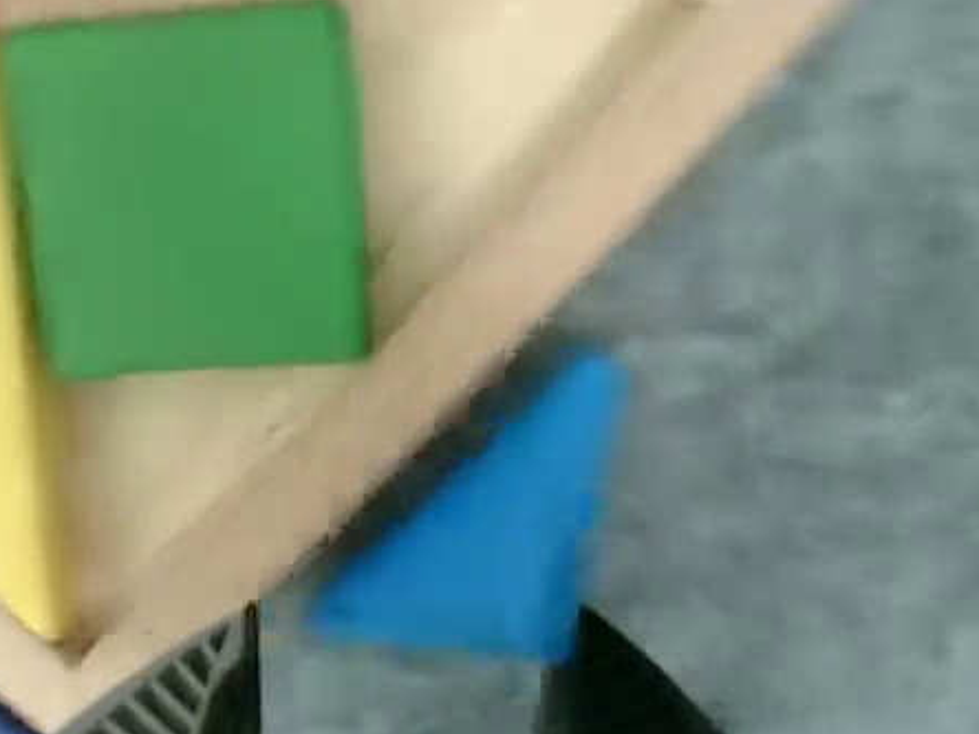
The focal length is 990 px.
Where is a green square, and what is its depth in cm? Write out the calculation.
Location: (190, 186)
Endpoints: (170, 15), (205, 366)
Apparent size = √((205 − 170)² + (366 − 15)²) = 353 px
Actual size ≈ 3.5 cm
Depth = focal length × actual size / apparent size = 990 × 3.5 / 353 = 9.8 cm
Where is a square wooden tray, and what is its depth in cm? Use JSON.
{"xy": [541, 296], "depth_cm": 10.9}
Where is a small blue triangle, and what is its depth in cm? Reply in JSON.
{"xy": [486, 527], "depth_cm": 11.3}
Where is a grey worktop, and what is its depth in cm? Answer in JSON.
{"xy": [850, 406], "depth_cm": 11.7}
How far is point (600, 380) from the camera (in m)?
0.111
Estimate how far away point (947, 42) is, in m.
0.105
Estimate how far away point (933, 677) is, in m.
0.126
